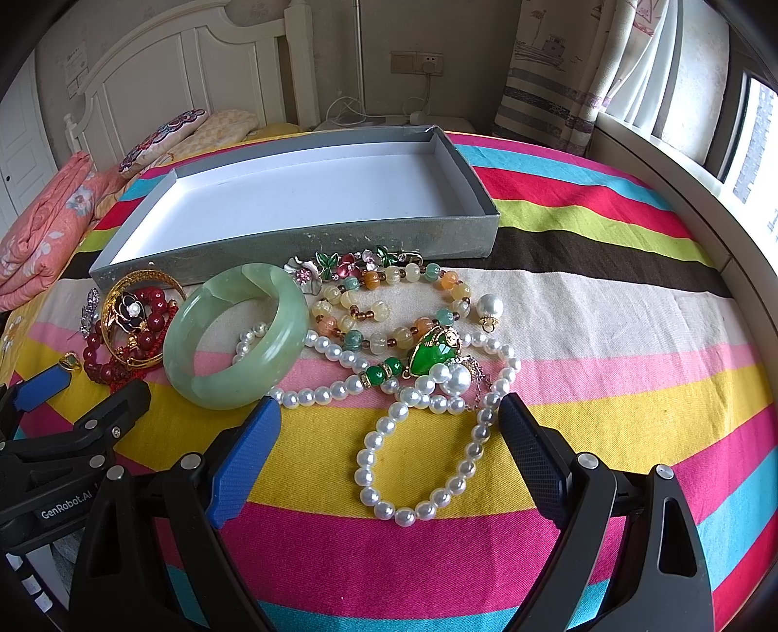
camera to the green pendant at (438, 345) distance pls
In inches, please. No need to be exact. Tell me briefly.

Its depth is about 5 inches.

